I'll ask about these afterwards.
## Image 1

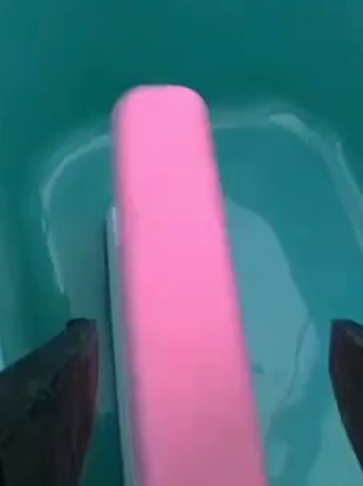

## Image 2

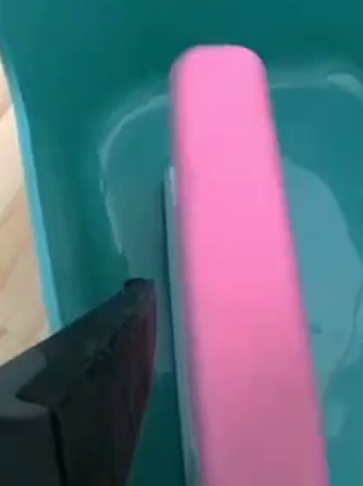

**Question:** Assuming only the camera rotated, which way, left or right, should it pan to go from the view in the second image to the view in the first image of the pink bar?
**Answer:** right

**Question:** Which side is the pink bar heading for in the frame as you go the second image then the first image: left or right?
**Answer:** left

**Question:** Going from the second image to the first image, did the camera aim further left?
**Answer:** no

